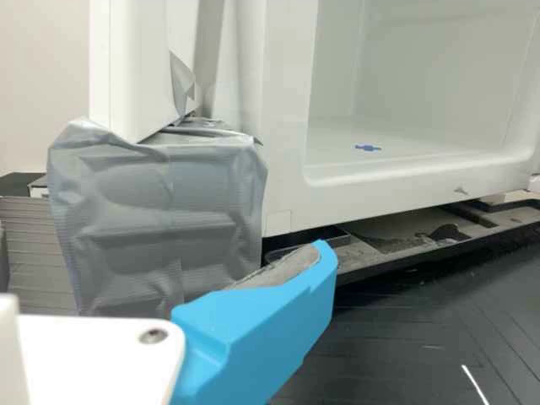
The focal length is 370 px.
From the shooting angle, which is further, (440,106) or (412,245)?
(440,106)

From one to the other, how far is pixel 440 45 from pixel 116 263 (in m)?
0.421

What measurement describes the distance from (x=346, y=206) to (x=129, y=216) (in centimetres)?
15.5

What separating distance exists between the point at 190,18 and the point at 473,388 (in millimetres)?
262

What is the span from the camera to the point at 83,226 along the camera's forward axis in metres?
0.163

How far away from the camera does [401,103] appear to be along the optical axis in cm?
48.8

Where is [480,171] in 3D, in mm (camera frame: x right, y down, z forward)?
(181, -27, 325)

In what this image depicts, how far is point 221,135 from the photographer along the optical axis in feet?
0.607

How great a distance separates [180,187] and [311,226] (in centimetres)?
11.6

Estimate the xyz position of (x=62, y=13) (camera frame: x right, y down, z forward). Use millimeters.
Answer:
(-492, -443, 869)

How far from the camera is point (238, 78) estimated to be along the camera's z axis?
0.231 meters

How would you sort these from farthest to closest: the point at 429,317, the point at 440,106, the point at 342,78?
the point at 342,78, the point at 440,106, the point at 429,317

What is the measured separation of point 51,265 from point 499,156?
1.313 feet

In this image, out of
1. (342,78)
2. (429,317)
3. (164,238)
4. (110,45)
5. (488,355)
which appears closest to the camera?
(110,45)

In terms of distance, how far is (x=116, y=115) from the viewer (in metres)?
0.154

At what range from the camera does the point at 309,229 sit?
0.890 ft

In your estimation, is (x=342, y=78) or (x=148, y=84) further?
(x=342, y=78)

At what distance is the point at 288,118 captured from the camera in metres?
0.220

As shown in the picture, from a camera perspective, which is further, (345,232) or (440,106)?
(440,106)

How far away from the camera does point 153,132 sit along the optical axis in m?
0.174

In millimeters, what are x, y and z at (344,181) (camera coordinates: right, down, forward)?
(51, -15, 262)

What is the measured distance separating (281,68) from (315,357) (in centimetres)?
16.1

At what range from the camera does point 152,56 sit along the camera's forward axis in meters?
0.170
